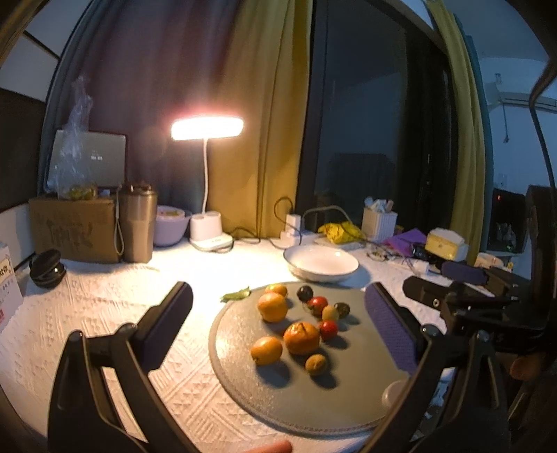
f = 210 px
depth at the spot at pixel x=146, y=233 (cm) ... 37.5
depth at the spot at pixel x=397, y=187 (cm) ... 102.7
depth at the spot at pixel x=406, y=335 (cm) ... 6.5
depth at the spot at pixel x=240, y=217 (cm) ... 63.3
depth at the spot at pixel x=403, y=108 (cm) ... 91.8
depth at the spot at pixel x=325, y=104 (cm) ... 67.9
